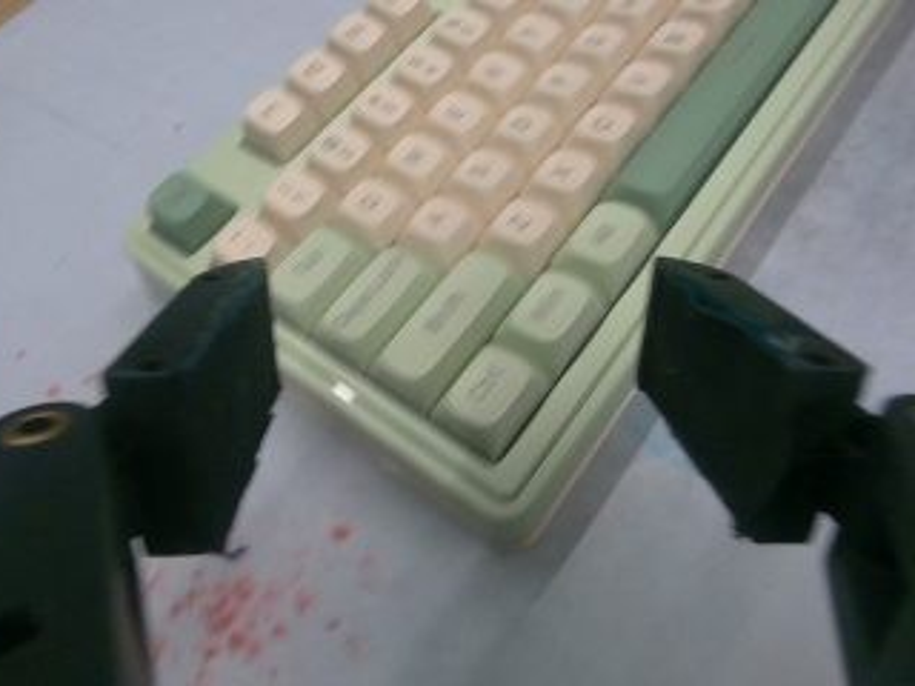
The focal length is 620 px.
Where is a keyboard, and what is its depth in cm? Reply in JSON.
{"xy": [504, 147], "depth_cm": 16.6}
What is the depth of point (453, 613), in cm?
13.8
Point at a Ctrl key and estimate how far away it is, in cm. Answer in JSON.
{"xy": [498, 390], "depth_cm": 13.1}
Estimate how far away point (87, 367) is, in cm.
19.7
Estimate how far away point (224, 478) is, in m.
0.08
